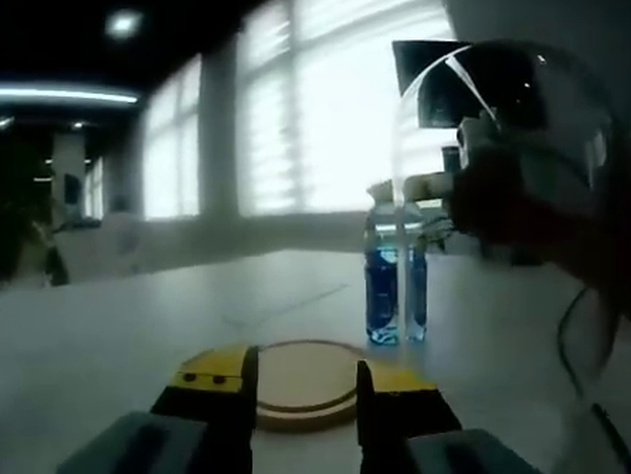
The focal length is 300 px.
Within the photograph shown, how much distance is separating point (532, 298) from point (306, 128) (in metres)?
1.729

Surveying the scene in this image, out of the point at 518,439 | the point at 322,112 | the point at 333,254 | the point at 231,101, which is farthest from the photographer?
the point at 231,101

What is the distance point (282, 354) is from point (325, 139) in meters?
1.648

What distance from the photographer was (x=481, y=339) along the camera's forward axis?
0.338 metres

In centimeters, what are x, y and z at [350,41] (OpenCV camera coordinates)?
(22.8, -124.3, 162.2)

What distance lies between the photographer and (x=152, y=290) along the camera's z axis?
699 mm

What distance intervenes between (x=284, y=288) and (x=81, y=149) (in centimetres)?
517.5

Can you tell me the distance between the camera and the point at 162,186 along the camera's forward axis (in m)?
3.266

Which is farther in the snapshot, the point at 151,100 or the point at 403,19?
the point at 151,100

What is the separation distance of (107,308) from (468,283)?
0.810m

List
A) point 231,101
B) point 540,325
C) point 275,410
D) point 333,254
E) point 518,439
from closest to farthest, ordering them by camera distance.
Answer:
point 518,439, point 275,410, point 540,325, point 333,254, point 231,101

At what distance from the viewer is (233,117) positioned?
2.354 m

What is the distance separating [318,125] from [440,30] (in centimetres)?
97.4

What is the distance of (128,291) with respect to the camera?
2.213ft

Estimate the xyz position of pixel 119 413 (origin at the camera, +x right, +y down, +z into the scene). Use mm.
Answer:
(-187, 173, 206)

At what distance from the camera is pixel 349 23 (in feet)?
5.273

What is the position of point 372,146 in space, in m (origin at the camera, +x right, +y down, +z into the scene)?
(0.318, -0.502, 1.607)

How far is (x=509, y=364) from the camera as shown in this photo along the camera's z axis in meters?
0.262

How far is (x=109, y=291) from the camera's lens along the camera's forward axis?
67.0 centimetres

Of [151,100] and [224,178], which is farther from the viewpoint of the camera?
[151,100]

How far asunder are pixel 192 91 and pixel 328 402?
337.6cm

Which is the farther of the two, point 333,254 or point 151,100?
point 151,100

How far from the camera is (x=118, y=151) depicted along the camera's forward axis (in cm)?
443.3
